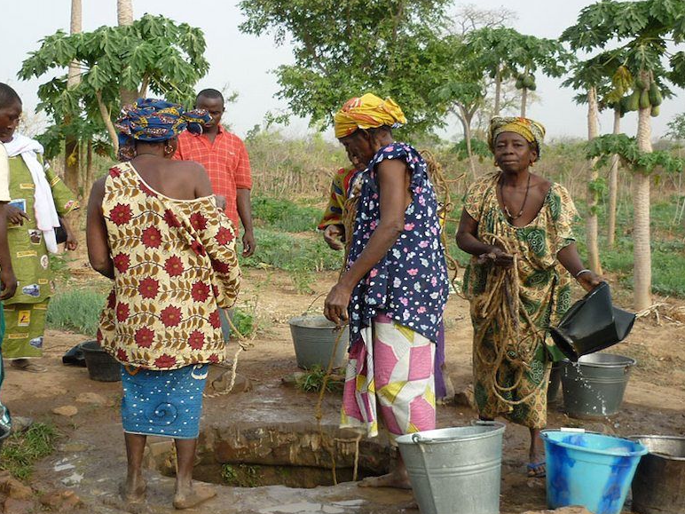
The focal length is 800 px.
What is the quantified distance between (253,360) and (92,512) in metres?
2.85

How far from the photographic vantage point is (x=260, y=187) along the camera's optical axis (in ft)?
65.6

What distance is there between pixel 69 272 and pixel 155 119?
255 inches

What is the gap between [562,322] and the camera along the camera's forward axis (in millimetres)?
3721

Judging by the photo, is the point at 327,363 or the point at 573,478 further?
the point at 327,363

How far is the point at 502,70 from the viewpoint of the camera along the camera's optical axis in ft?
31.4

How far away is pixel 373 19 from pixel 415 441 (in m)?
20.3

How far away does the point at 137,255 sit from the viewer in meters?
3.21

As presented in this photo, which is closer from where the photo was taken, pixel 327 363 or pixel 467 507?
pixel 467 507

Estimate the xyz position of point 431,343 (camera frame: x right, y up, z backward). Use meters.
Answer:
(0.37, -0.36, -3.43)

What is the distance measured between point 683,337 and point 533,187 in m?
3.80

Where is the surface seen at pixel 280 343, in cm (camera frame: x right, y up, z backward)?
(-53, -73, -678)

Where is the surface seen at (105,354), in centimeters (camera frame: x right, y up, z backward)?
(-156, -64, -516)

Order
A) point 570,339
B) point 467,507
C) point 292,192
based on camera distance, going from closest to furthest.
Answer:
point 467,507, point 570,339, point 292,192

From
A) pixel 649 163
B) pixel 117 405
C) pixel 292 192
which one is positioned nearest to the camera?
pixel 117 405

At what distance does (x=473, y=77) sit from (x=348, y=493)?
794 cm

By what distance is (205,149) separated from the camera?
533 cm

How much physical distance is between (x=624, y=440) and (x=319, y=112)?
18423 millimetres

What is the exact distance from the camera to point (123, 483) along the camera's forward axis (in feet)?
11.6

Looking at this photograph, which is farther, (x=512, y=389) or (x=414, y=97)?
(x=414, y=97)

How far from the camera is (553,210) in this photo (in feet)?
13.0

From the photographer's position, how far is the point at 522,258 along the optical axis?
3.99m

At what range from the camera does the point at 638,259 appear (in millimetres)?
7856
